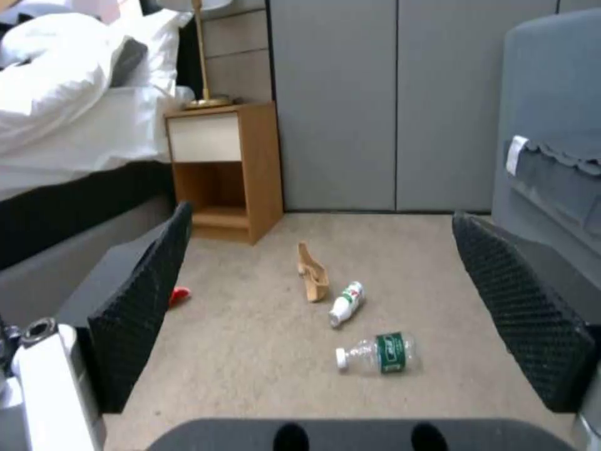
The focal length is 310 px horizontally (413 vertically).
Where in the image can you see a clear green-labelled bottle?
[375, 354]

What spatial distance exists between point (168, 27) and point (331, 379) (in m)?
1.320

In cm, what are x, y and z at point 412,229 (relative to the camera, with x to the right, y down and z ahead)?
(45.1, 1.4, 124.7)

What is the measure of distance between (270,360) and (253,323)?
0.142 metres

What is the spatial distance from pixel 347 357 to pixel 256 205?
755 millimetres

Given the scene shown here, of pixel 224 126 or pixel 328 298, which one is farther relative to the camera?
pixel 224 126

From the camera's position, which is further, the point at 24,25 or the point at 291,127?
the point at 291,127

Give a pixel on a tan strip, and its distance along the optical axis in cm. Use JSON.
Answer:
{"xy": [313, 282], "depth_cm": 90.0}

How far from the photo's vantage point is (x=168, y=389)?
2.104 ft

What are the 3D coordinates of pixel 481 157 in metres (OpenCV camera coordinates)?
(0.748, -0.210, 1.261)

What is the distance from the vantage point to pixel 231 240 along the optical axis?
1.315m

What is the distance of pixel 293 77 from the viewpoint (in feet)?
4.591

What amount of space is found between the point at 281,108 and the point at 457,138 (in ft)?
2.571

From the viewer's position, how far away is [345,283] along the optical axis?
937 mm

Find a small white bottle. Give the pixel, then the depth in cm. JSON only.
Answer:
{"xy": [347, 303], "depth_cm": 77.7}

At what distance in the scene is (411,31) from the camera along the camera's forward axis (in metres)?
1.233

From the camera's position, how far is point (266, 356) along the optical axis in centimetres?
70.1

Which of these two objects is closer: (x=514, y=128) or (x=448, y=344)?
(x=448, y=344)

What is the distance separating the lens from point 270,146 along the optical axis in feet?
4.497

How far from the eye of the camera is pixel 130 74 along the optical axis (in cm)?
125.9
